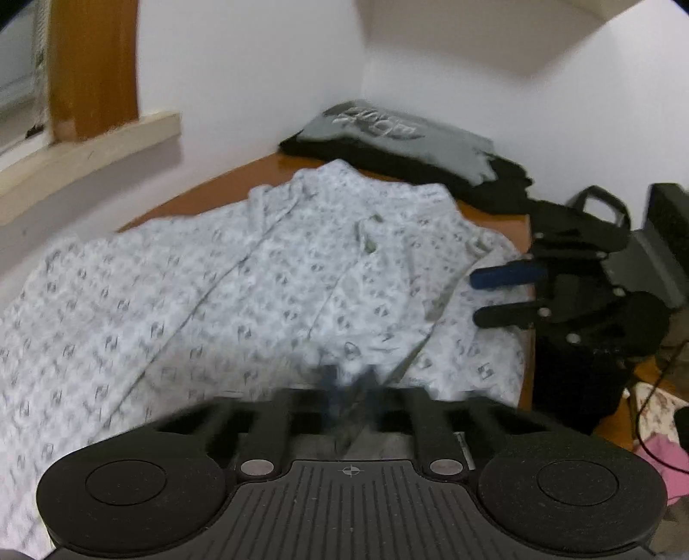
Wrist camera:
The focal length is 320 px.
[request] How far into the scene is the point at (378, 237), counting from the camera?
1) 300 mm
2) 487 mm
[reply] 1
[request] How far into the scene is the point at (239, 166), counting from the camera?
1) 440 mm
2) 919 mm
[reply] 1
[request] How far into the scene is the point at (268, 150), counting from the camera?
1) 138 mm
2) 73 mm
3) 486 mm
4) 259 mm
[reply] 3
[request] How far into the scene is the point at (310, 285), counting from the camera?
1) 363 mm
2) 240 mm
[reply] 2
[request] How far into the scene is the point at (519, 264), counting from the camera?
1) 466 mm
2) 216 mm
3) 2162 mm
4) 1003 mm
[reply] 2
